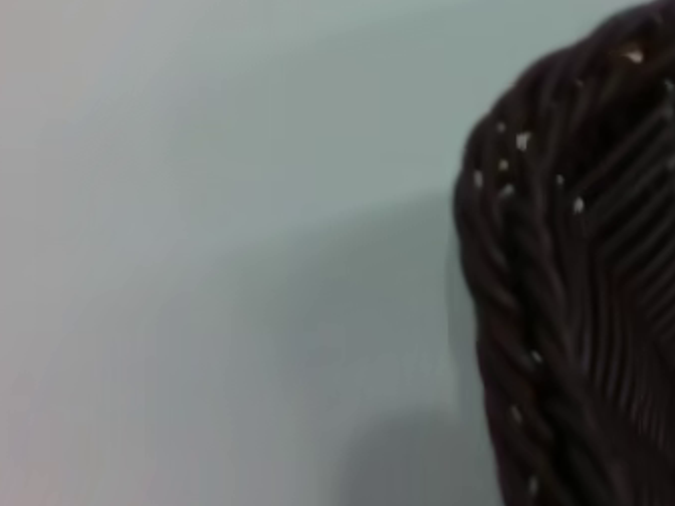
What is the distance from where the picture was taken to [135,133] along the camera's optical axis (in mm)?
406

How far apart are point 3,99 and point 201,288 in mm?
111

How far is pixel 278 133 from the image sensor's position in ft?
1.295

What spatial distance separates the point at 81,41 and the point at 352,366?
6.57 inches

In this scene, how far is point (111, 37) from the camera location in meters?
0.433

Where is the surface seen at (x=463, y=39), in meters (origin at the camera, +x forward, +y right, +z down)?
(0.401, 0.041, -0.071)

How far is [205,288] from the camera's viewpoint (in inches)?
14.49

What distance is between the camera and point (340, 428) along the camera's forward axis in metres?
0.336

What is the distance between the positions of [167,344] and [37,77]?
122 millimetres

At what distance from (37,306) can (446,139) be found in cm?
13.3

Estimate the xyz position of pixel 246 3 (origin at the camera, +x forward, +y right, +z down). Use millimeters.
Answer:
(430, -32, -88)

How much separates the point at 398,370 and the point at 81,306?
9.9 centimetres

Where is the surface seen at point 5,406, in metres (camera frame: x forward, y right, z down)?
(0.359, -0.093, 0.043)

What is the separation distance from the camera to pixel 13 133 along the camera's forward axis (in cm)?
41.5

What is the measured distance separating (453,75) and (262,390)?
0.400 feet

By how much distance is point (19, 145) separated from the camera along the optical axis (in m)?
0.412

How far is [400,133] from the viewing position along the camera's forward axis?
385 mm

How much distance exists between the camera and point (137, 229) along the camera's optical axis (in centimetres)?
38.4
